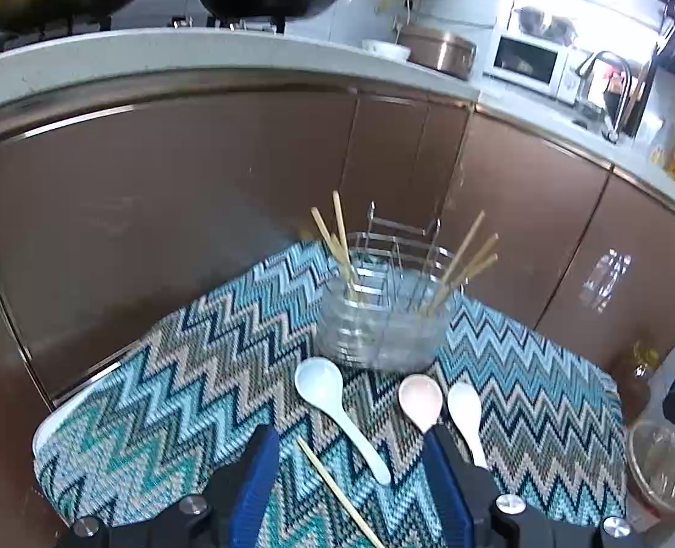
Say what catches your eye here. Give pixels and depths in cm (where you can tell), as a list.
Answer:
- pinkish spoon [420,398]: 37.4 cm
- zigzag-cloth table [174,400]: 33.7 cm
- white spoon [336,412]: 35.4 cm
- clear utensil holder [385,315]

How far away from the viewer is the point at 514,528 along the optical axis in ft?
0.194

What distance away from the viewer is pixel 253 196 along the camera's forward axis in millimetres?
512

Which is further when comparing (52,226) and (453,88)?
(453,88)

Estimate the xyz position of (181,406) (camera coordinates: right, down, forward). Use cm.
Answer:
(-15.7, 12.6, 33.4)

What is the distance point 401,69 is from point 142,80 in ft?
1.606

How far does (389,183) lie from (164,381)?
2.100 ft

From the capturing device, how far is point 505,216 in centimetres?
107.6

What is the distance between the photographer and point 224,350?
410 millimetres

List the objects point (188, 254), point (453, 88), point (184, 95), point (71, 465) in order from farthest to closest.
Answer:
point (453, 88), point (188, 254), point (184, 95), point (71, 465)

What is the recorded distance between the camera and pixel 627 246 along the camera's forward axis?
2.771ft

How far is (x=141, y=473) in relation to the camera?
10.34 inches

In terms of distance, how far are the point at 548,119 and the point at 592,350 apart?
73.4 cm

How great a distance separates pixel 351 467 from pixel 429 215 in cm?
93.7

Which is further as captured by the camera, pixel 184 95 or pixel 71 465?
pixel 184 95

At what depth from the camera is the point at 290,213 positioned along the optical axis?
60.2cm

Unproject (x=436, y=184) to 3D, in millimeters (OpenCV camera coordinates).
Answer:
(289, -271, 1067)

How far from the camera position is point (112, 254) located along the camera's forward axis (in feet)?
1.189
